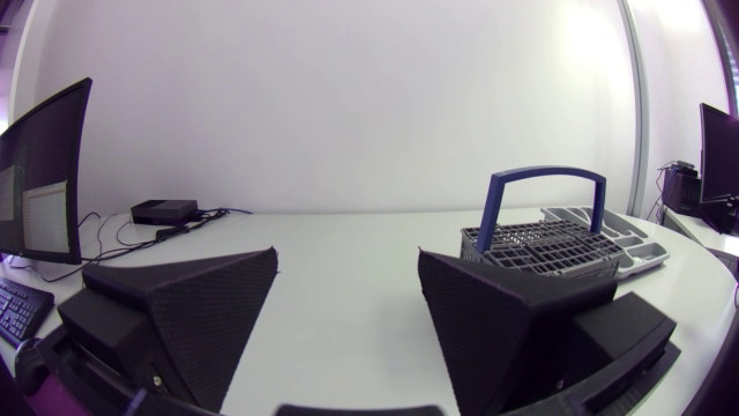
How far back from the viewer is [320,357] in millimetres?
259

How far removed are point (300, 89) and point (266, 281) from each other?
0.724 m

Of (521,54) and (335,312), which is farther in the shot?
(521,54)

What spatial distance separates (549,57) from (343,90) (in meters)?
0.784

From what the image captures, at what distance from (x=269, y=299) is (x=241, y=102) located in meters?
0.611

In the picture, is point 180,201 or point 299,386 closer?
point 299,386

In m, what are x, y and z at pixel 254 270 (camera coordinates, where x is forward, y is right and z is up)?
(0.083, -0.036, -0.029)

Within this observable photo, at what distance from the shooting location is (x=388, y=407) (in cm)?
18.8

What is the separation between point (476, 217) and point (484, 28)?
2.052 feet

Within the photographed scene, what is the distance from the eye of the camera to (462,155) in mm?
779

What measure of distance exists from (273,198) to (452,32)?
2.553 feet

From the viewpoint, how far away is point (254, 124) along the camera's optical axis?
0.743 m

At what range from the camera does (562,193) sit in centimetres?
82.1

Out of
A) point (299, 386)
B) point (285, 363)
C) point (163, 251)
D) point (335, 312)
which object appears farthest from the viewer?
point (163, 251)

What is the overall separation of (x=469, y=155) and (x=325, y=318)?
66.5 cm

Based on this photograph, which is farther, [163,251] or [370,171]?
[370,171]

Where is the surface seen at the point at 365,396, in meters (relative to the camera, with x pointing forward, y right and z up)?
(0.202, 0.007, -0.210)

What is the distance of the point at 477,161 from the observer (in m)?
0.784

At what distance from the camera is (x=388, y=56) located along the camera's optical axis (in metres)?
0.704

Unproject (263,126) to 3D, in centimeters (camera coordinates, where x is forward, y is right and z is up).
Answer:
(74.6, -28.9, 18.9)

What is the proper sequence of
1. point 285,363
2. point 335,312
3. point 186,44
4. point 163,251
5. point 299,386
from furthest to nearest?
1. point 186,44
2. point 163,251
3. point 335,312
4. point 285,363
5. point 299,386

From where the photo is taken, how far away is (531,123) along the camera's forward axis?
29.73 inches

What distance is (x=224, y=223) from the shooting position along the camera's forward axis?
2.319 feet
